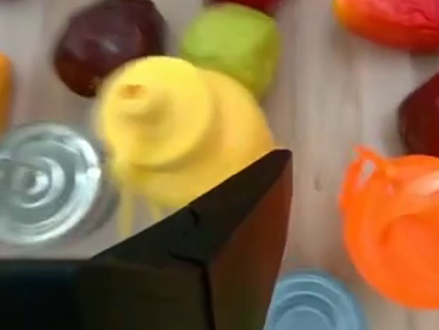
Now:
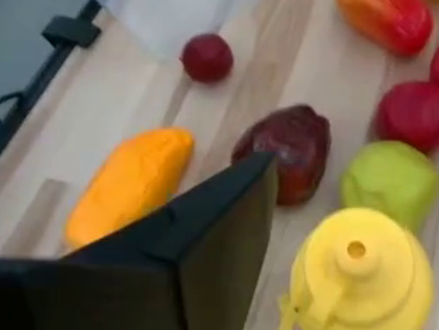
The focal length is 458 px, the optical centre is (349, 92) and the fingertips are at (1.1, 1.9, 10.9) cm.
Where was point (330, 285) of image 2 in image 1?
[123, 133]
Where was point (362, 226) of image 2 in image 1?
[150, 71]
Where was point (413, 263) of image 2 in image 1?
[209, 96]
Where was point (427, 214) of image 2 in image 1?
[275, 68]
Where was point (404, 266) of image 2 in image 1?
[198, 100]
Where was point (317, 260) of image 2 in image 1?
[107, 117]
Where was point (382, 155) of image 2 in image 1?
[210, 19]
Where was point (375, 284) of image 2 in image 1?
[169, 123]
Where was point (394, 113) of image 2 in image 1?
out of view
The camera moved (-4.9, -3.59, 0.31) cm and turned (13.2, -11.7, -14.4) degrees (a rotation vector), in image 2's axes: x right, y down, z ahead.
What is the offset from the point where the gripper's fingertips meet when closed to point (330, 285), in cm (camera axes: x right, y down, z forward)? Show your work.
Match in image 1: (123, 133)
Lens distortion: small
Without the rotation = (123, 133) rotated by (-13.2, 11.7, 14.4) degrees = (208, 190)
Shift in x = 208 - 330 = -122 px
Pixels from centre = 208 - 349 = -141 px
Depth = (focal length * move right - pixels from centre * move ahead) / shift = (458 * (-4.9) - (-141) * 0.31) / (-122) = (-2244.2 - (-43.71)) / (-122) = -2200.49 / (-122) = 18.0 cm
Right of the camera = (x - centre x) * depth / focal length = (330 - 349) * 18.0 / 458 = -0.7 cm
Down from the camera = (y - centre y) * depth / focal length = (285 - 92) * 18.0 / 458 = 7.6 cm
From the fingertips = (right, down, depth) - fingertips = (-0.7, 7.6, 18.0) - (1.1, 1.9, 10.9) = (-1.8, 5.7, 7.1) cm
Would closing now pinch that exact spot? no
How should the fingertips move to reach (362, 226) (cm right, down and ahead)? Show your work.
Match in image 1: (150, 71)
Lens distortion: small
Without the rotation = (150, 71) rotated by (-13.2, 11.7, 14.4) degrees = (250, 140)
Shift in x = 250 - 362 = -112 px
Pixels from centre = 250 - 349 = -99 px
Depth = (focal length * move right - pixels from centre * move ahead) / shift = (458 * (-4.9) - (-99) * 0.31) / (-112) = (-2244.2 - (-30.69)) / (-112) = -2213.51 / (-112) = 19.8 cm
Right of the camera = (x - centre x) * depth / focal length = (362 - 349) * 19.8 / 458 = 0.6 cm
Down from the camera = (y - centre y) * depth / focal length = (226 - 92) * 19.8 / 458 = 5.8 cm
From the fingertips = (right, down, depth) - fingertips = (0.6, 5.8, 19.8) - (1.1, 1.9, 10.9) = (-0.5, 3.9, 8.9) cm
Would closing now pinch that exact spot? no
